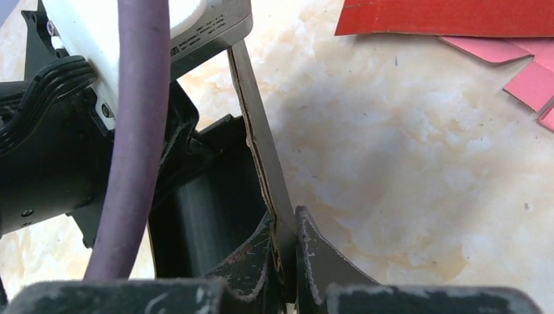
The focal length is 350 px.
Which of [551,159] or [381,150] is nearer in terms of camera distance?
[551,159]

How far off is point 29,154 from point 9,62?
0.490 m

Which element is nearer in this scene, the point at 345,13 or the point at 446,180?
the point at 446,180

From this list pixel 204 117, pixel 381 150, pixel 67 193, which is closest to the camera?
pixel 67 193

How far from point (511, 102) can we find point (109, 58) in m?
0.189

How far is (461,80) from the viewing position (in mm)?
194

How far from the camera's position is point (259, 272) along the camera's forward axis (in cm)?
8.1

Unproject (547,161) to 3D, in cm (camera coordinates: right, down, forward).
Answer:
(13.4, 0.2, 16.1)

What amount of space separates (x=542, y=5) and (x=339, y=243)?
167mm

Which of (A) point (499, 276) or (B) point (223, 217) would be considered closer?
(A) point (499, 276)

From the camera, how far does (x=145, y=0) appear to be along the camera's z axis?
0.066m

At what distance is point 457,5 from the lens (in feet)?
0.632

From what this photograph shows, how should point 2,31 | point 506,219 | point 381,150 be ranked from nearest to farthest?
point 506,219, point 381,150, point 2,31

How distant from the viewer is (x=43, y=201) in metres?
0.135

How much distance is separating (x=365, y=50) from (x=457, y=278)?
15.2cm

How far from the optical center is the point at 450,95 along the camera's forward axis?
19.4cm

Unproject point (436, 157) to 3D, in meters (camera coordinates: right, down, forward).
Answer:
(0.089, 0.000, 0.188)

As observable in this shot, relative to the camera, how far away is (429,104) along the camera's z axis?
19.9cm

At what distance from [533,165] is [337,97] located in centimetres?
11.9

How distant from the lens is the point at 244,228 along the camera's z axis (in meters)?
0.233

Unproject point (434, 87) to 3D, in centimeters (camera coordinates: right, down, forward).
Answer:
(9.4, -4.2, 20.1)

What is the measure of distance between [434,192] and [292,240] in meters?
0.109

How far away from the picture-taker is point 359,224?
198mm
